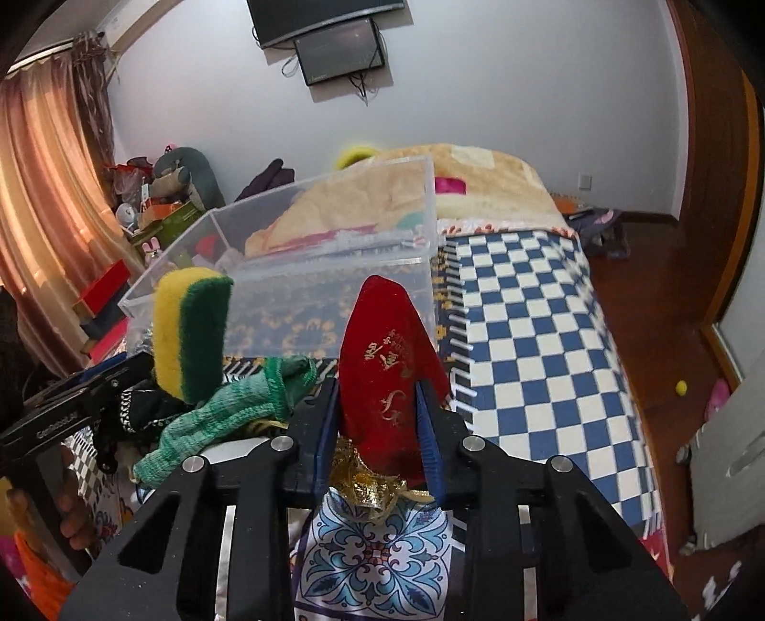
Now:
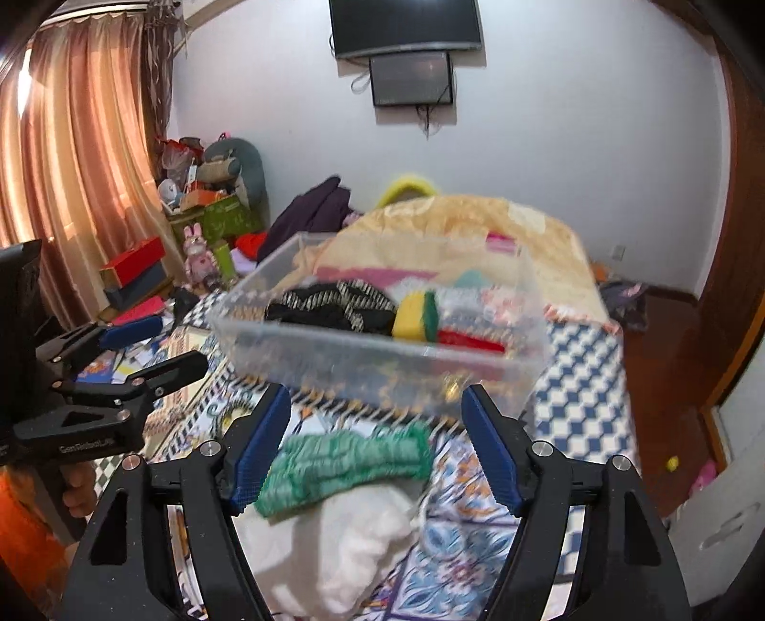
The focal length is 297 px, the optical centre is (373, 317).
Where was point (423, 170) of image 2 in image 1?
[368, 137]
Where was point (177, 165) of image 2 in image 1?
[130, 188]
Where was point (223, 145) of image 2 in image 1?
[169, 158]
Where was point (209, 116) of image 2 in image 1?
[151, 133]
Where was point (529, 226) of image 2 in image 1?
[475, 163]
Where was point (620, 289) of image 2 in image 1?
[593, 218]
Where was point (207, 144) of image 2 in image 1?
[154, 160]
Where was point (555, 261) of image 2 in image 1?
[510, 193]
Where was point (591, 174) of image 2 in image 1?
[542, 109]
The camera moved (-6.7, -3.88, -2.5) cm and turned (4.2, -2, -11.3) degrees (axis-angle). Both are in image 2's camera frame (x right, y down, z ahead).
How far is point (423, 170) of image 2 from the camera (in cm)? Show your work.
Match in image 1: (368, 137)
Lens distortion: too large to triangulate
Depth by eye: about 140.1 cm
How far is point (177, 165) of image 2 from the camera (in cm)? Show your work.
Match in image 1: (130, 188)
Lens distortion: too large to triangulate
Depth by eye: about 145.9 cm
